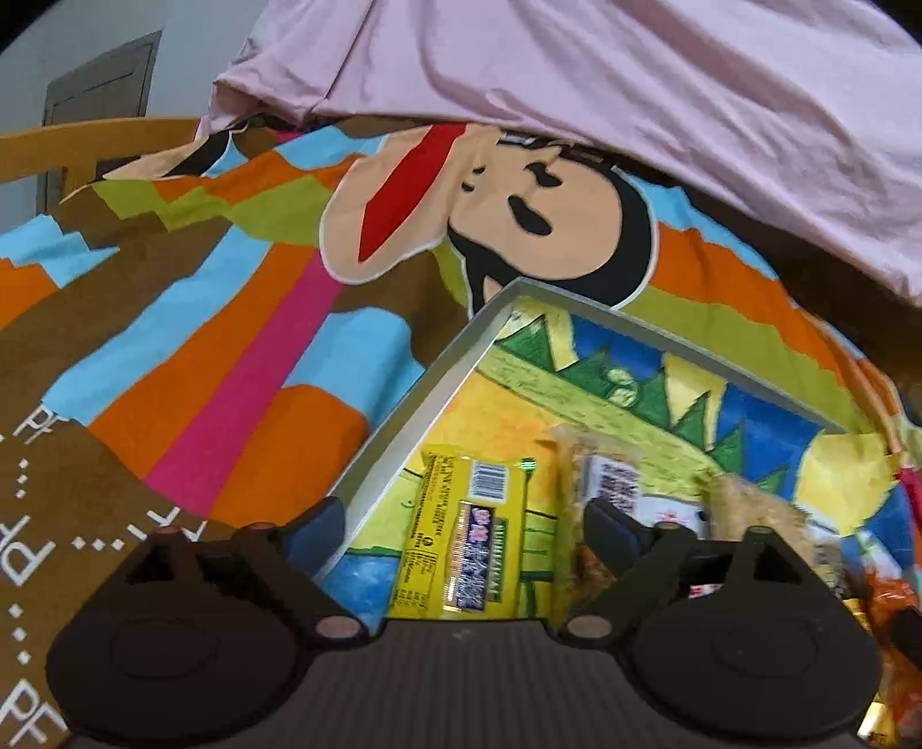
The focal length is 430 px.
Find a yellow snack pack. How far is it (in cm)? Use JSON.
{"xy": [462, 549], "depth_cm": 17.5}
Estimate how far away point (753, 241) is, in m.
0.408
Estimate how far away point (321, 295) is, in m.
0.255
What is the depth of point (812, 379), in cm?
29.6
